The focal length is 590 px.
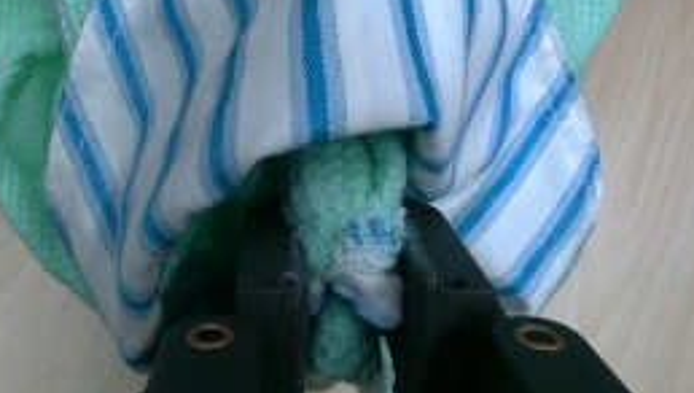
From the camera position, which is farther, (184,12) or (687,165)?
(687,165)

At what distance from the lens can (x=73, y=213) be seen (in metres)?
0.087

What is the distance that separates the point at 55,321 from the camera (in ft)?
0.639

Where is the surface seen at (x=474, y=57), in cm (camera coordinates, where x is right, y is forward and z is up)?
(1.8, 8.4, 1.9)

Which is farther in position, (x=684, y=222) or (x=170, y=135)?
(x=684, y=222)

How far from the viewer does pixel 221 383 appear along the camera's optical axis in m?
0.062

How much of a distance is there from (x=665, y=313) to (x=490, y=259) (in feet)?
0.556

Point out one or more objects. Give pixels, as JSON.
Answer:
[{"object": "mint-green towel", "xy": [20, 33]}]

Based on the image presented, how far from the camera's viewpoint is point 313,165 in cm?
8.8

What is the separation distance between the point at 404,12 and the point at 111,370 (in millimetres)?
170

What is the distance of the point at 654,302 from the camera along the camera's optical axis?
0.235 metres

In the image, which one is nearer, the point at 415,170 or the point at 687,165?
the point at 415,170

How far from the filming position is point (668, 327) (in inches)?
9.16

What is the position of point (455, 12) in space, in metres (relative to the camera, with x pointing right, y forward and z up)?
(0.014, 0.078, 0.024)

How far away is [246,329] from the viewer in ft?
0.233

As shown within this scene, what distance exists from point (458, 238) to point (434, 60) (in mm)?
27

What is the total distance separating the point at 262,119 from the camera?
0.243 ft

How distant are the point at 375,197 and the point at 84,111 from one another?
1.78 inches
